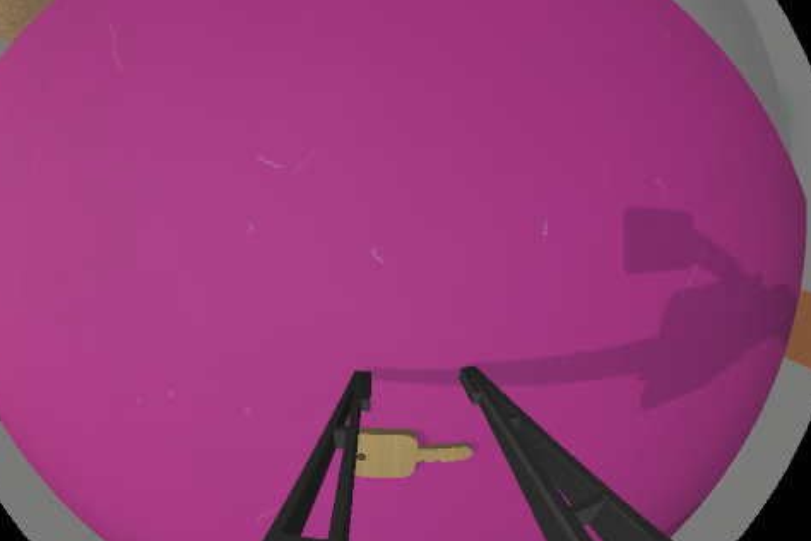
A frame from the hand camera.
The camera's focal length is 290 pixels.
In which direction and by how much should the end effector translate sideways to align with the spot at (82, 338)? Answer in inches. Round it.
7 in to the left to line up with the spot at (82, 338).
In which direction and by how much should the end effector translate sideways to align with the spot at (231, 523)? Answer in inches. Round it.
4 in to the left to line up with the spot at (231, 523).
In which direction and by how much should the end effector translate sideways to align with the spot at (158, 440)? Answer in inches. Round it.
5 in to the left to line up with the spot at (158, 440).
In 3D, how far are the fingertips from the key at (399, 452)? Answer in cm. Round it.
About 3 cm from the key at (399, 452).
